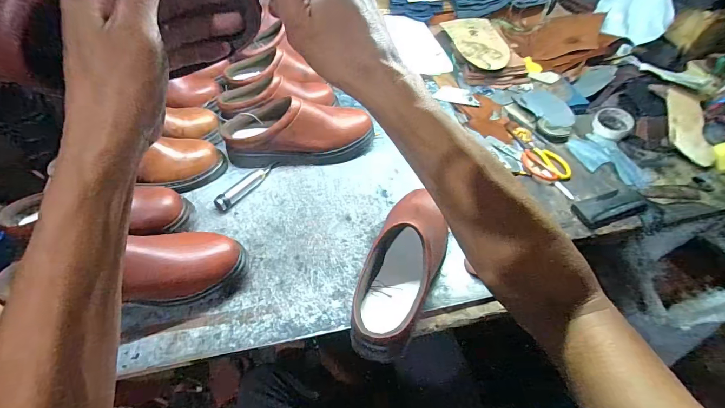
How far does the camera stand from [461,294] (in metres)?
0.527

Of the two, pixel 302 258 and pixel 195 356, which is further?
pixel 302 258

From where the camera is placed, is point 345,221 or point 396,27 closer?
point 345,221

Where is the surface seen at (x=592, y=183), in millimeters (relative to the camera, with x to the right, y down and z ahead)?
(489, -43, 776)

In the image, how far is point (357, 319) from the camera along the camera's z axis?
0.455 m

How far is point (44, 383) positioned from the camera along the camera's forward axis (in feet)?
0.711

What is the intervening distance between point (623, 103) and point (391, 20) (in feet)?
2.278

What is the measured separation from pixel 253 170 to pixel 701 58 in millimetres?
1239

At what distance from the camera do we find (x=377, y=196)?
0.683 m

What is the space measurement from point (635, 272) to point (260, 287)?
2.842 ft

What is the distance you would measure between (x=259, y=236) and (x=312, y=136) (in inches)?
8.35

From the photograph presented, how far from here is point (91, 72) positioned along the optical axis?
200mm

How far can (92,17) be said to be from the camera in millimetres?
199

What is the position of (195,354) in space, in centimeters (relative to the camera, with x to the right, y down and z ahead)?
(-22.0, 19.8, 48.0)

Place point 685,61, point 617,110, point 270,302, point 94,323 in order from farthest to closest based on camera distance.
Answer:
1. point 685,61
2. point 617,110
3. point 270,302
4. point 94,323

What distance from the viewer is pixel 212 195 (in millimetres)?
669

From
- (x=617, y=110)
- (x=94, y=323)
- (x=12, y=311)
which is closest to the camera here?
(x=12, y=311)

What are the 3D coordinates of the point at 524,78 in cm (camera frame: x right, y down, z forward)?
(45.1, -34.9, 101.4)

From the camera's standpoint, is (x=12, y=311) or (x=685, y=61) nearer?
(x=12, y=311)

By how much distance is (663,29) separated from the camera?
984mm

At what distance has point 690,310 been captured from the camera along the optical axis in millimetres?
814

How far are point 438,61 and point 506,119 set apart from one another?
258 mm

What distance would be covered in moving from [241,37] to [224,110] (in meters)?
0.536
